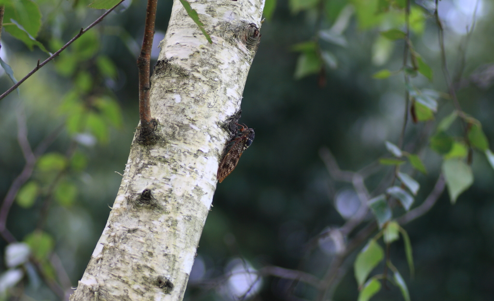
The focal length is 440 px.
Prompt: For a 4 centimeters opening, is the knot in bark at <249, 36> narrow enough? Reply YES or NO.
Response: YES

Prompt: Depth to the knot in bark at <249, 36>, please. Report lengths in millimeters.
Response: roughly 360 millimeters

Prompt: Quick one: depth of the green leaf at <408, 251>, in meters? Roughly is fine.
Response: roughly 0.46 meters

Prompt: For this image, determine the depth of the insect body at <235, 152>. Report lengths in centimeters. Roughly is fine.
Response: roughly 39 centimeters

